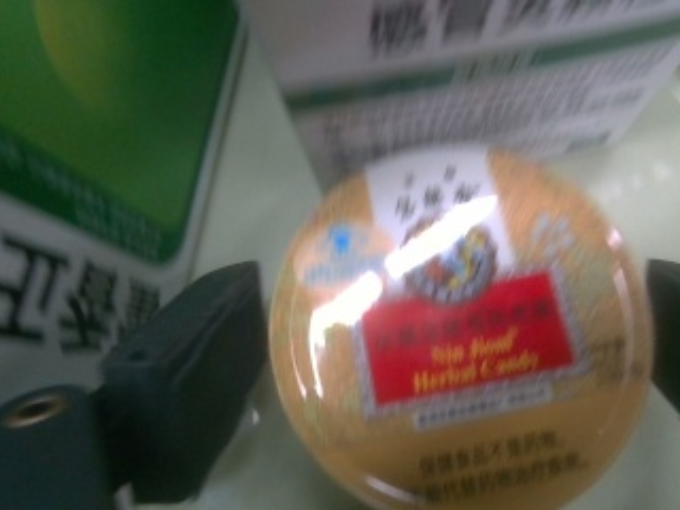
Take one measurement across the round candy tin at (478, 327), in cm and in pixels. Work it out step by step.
True span ≈ 7.0 cm
Opposite edges: (273, 324), (649, 330)
Span in pixels = √((649 - 273)² + (330 - 324)²) = 376 px
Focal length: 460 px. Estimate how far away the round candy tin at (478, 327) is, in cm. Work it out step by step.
Distance from the camera = focal length · true span / span in pixels = 460 · 7.0 / 376 = 8.6 cm
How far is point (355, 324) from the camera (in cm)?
8.5
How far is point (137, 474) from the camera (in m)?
0.06
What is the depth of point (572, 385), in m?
0.08
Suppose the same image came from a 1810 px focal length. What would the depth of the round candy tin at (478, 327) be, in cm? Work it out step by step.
Distance from the camera = focal length · true span / span in pixels = 1810 · 7.0 / 376 = 33.7 cm
